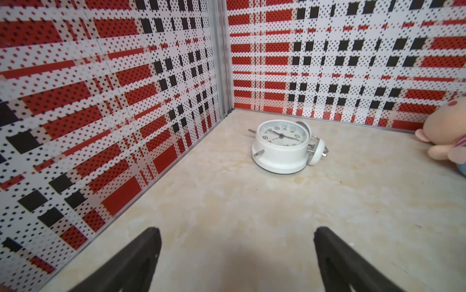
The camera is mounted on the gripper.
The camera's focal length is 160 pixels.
(1) How far is it, along the gripper's heading, from the fingertips to the white alarm clock (mm)? Return JSON.
Solution: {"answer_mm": 212}
(2) What's the left-right separation from the fingertips to the white alarm clock (mm)? Return JSON. Use signs: + is right.
Solution: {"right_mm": 83}
